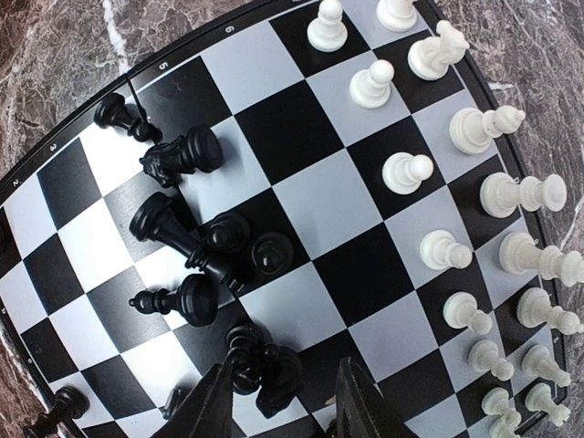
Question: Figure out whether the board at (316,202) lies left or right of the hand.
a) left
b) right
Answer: b

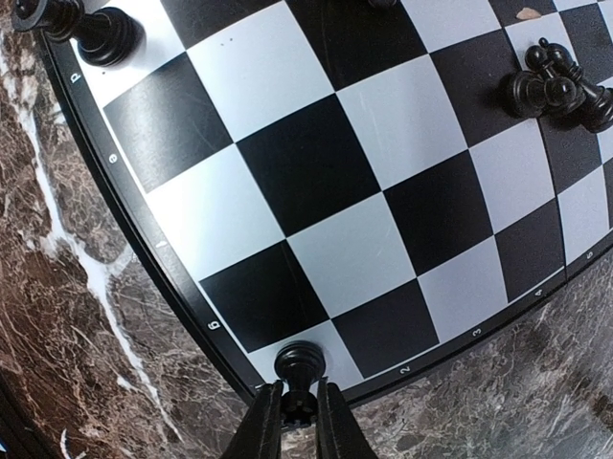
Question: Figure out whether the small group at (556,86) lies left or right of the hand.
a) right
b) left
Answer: a

